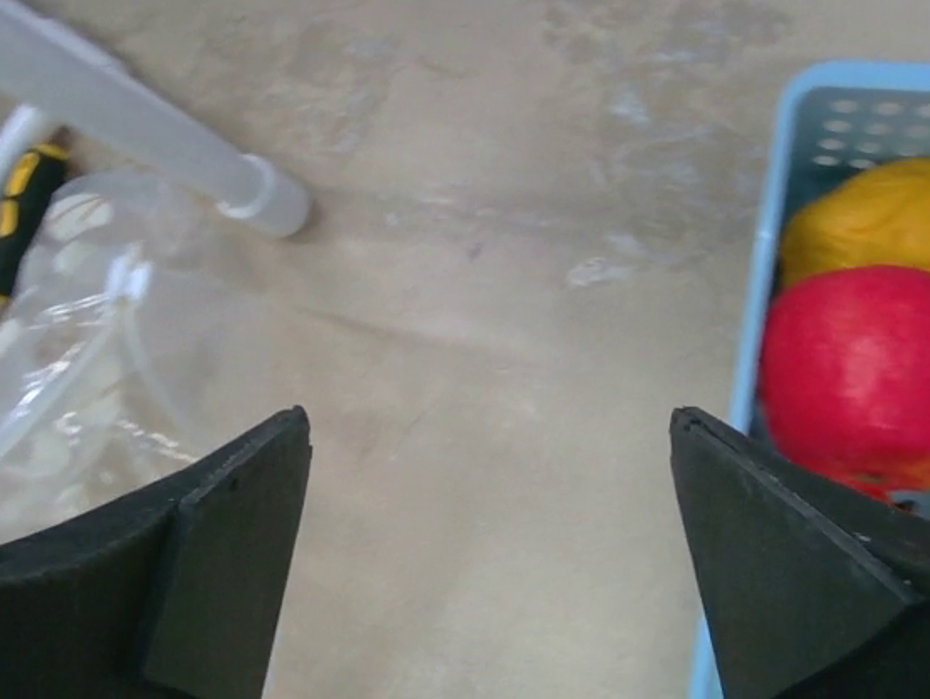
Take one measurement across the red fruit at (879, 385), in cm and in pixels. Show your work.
Real size ≈ 7.4 cm
Edge pixels: (865, 268), (892, 490)
Apparent size = √((892 - 865)² + (490 - 268)²) = 224 px
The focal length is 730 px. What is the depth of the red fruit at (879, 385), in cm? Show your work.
Depth = focal length × real size / apparent size = 730 × 7.4 / 224 = 24.1 cm
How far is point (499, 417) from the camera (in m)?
0.36
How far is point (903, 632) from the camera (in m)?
0.07
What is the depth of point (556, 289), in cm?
36.8
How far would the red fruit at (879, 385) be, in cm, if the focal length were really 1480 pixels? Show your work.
Depth = focal length × real size / apparent size = 1480 × 7.4 / 224 = 48.9 cm
